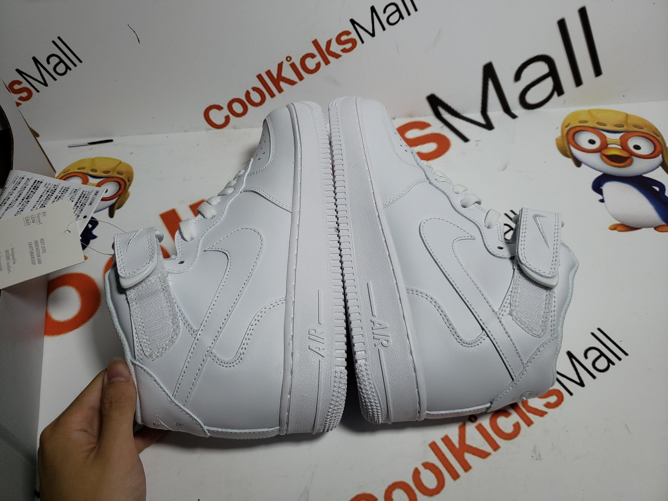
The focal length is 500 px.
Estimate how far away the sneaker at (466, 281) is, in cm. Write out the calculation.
Edge pixels: (376, 100), (376, 423)
Actual size across the line of sight ≈ 26.1 cm
Apparent size = 423 - 100 = 323 px
Depth = focal length × actual size / apparent size = 500 × 26.1 / 323 = 40.4 cm
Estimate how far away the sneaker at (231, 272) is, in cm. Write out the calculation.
Edge pixels: (271, 112), (271, 437)
Actual size across the line of sight ≈ 25.8 cm
Apparent size = 437 - 112 = 325 px
Depth = focal length × actual size / apparent size = 500 × 25.8 / 325 = 39.7 cm
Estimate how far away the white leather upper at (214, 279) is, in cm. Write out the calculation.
Edge pixels: (267, 120), (251, 437)
Actual size across the line of sight ≈ 25.1 cm
Apparent size = √((267 - 251)² + (437 - 120)²) = 317 px
Depth = focal length × actual size / apparent size = 500 × 25.1 / 317 = 39.6 cm
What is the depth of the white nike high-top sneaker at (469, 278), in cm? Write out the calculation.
Edge pixels: (375, 101), (448, 415)
Actual size across the line of sight ≈ 26.1 cm
Apparent size = √((448 - 375)² + (415 - 101)²) = 322 px
Depth = focal length × actual size / apparent size = 500 × 26.1 / 322 = 40.5 cm
